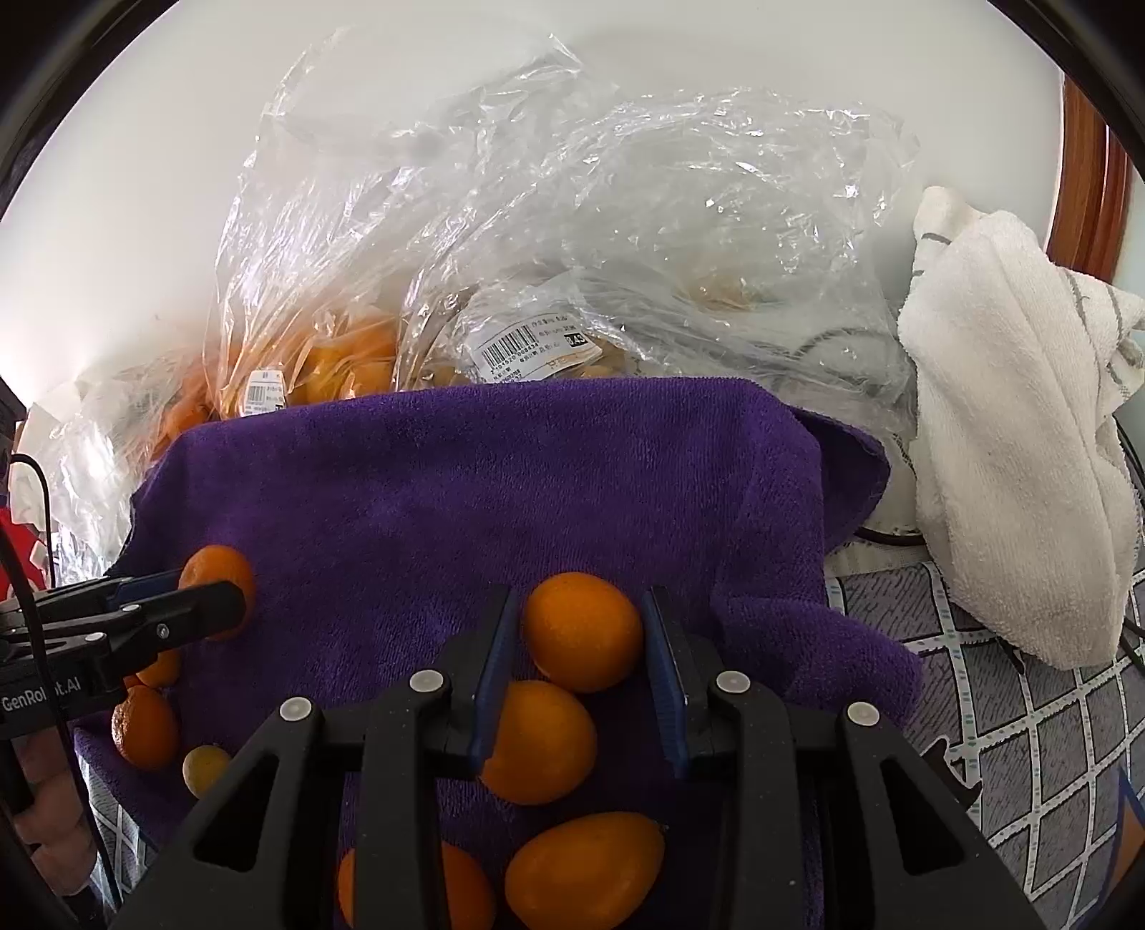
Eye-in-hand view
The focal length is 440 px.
[INFO] distant one of the similar orange at 582,631, the purple terry towel: The purple terry towel
[INFO] true width of the similar orange at 582,631: 3.0 centimeters
